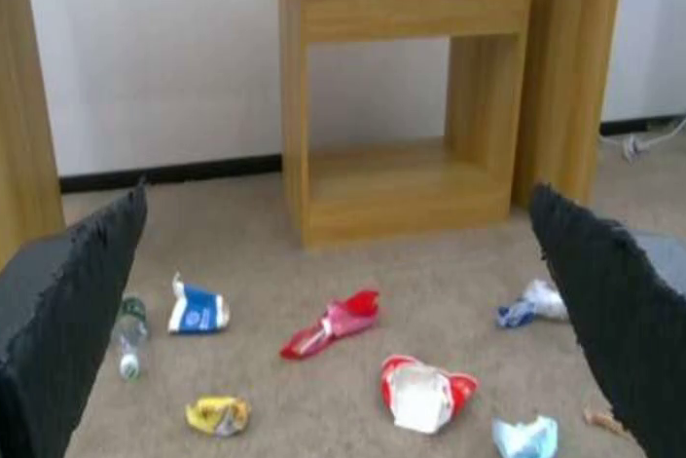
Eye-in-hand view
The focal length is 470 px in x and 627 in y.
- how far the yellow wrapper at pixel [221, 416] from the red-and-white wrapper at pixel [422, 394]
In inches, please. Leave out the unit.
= 12.7
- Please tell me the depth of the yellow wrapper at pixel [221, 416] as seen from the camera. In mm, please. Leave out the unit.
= 742
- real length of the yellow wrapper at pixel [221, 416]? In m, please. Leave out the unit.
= 0.101
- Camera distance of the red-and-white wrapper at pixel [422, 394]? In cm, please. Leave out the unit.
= 73.8
